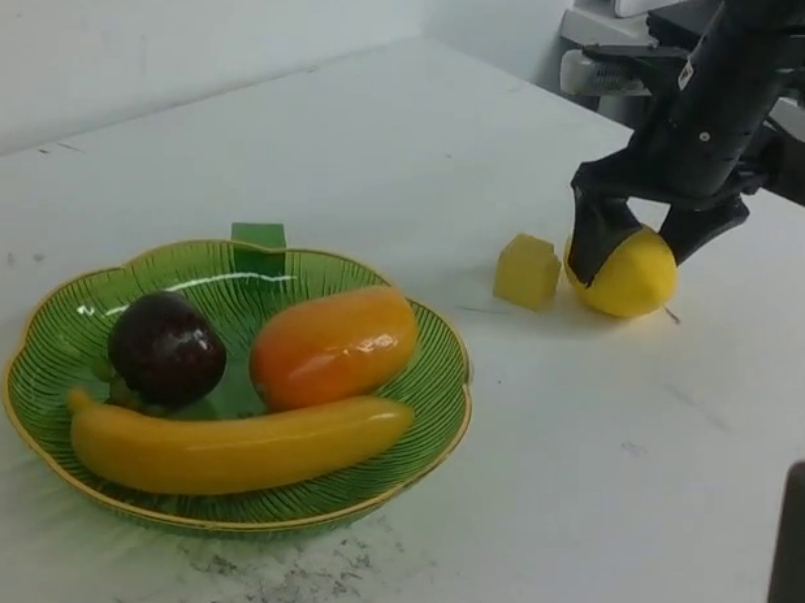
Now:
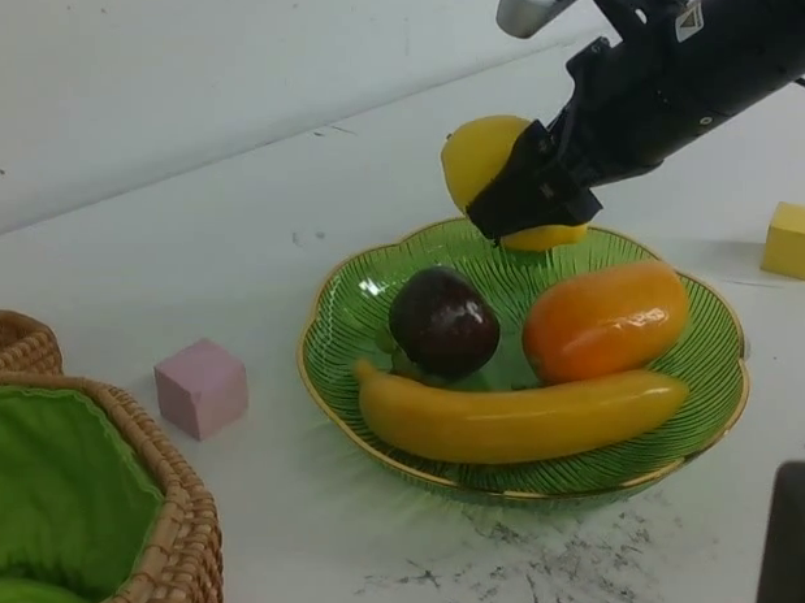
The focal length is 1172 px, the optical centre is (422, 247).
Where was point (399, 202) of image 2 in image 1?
[128, 223]
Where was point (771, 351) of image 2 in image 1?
[496, 375]
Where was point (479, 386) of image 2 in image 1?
[202, 415]
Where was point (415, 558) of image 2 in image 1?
[126, 596]
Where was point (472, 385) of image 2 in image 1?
[195, 413]
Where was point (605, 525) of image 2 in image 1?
[326, 553]
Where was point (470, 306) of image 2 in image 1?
[194, 332]
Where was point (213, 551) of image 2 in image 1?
out of view
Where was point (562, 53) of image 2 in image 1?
[307, 80]
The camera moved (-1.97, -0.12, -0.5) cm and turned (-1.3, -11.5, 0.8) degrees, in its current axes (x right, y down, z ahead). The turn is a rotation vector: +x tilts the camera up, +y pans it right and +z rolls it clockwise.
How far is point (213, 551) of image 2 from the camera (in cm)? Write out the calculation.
In image 1: out of view, so can't triangulate
Depth by eye ≈ 43.9 cm
